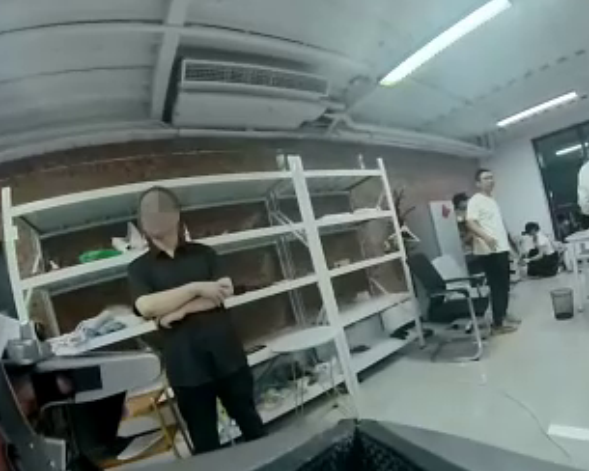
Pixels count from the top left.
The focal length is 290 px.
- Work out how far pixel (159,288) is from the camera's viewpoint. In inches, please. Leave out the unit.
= 49.5
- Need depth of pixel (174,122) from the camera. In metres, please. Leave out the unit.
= 2.508
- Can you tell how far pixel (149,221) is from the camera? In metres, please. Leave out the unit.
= 1.339
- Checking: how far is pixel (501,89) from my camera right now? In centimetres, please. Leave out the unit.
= 323.5
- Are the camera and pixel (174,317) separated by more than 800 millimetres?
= yes
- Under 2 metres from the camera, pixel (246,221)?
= no
